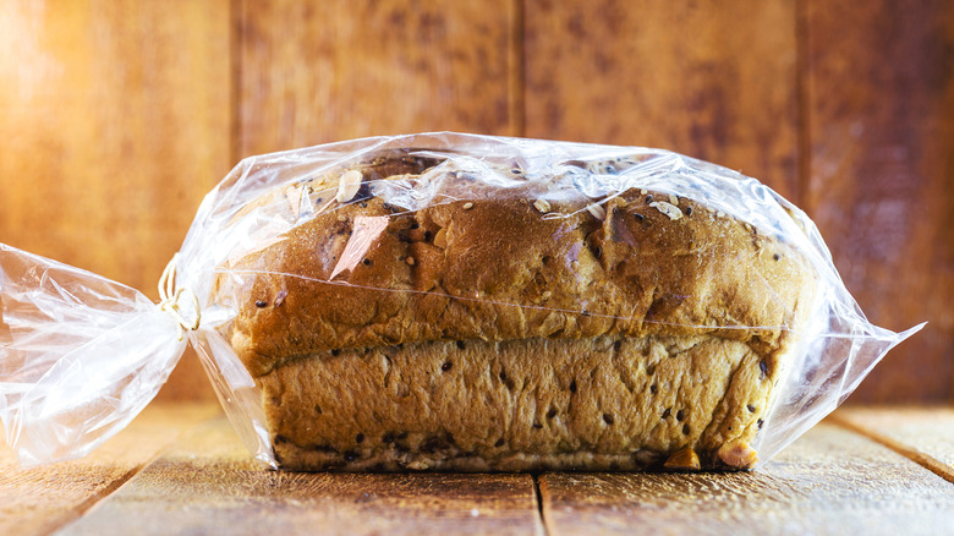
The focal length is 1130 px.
Please report the distance between the lens and the golden brown crust at (521, 315). Answer in millimeters. 390
What depth does the camera see the white twist tie at? Answer in millimeters. 408
So how far away from us is the point at (503, 312) in this picture? Answer in millimeters. 390
the camera and the point at (763, 444) less than 900 mm apart? Reply YES or NO. YES
